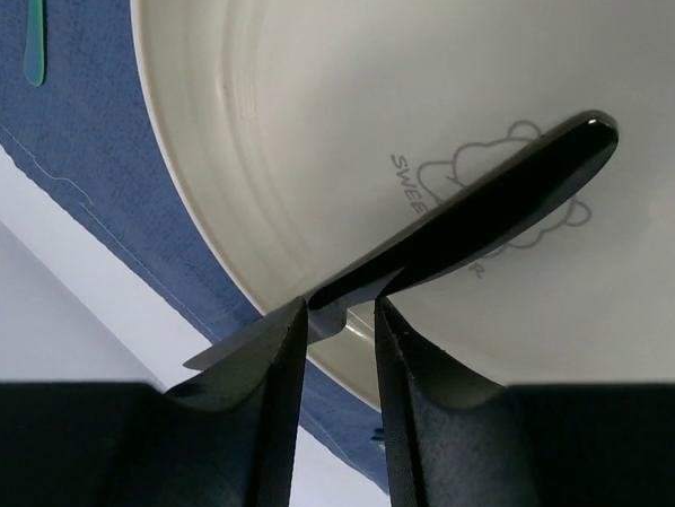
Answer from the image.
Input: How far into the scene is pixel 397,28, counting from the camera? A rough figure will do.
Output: Approximately 96 millimeters.
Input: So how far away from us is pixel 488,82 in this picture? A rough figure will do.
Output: Approximately 94 millimeters.
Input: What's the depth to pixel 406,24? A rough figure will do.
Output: Approximately 95 millimeters.
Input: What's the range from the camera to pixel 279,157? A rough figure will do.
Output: Approximately 142 millimeters.
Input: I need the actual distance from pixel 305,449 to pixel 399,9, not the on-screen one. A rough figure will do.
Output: Approximately 336 millimeters.
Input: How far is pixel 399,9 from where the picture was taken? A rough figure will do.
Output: Approximately 93 millimeters.
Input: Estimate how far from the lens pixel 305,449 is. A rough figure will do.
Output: Approximately 353 millimeters.
